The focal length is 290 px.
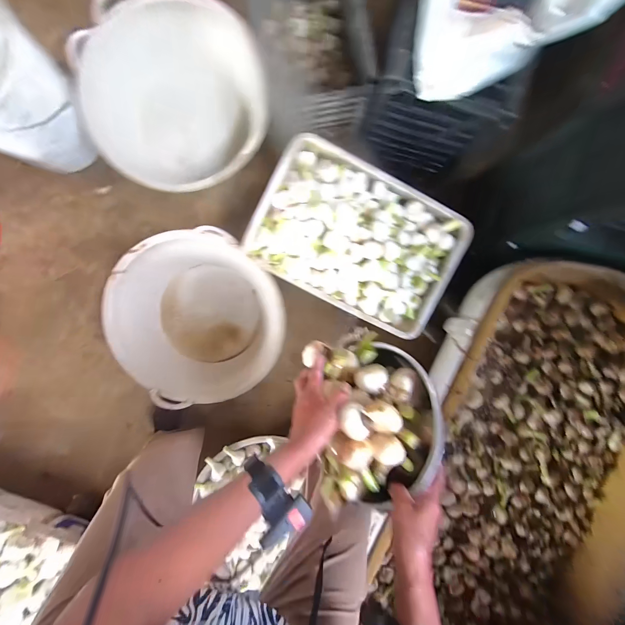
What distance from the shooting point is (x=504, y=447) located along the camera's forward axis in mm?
868

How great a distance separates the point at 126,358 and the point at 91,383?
36.2 cm

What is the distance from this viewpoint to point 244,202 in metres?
1.077

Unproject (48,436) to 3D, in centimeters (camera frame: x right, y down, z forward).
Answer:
(-104.2, 48.9, 113.5)

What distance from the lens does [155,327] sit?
0.940 m

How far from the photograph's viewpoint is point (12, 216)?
0.968 metres

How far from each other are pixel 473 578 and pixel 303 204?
120.2 cm

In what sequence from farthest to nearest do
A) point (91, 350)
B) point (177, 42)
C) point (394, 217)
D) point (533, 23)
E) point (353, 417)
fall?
point (91, 350), point (177, 42), point (394, 217), point (533, 23), point (353, 417)

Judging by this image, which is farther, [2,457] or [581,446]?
[2,457]

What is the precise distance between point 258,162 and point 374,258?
617mm

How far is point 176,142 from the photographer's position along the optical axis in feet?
3.127

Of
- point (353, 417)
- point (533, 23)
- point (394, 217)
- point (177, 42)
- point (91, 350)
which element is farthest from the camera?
point (91, 350)

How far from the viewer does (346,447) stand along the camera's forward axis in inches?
16.33

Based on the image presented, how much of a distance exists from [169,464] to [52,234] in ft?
2.762

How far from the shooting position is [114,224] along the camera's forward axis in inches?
40.47

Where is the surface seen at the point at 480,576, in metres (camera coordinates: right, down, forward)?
(0.514, 0.810, 0.883)

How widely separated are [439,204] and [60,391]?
1.492 m

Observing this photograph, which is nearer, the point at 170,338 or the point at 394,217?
the point at 394,217

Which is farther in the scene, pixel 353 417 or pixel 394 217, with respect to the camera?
pixel 394 217

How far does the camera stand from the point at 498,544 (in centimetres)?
89.2

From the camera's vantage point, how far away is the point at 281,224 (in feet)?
2.423

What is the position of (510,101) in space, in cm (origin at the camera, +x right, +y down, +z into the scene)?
(42.3, -44.9, 61.3)

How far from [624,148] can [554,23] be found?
0.830 ft
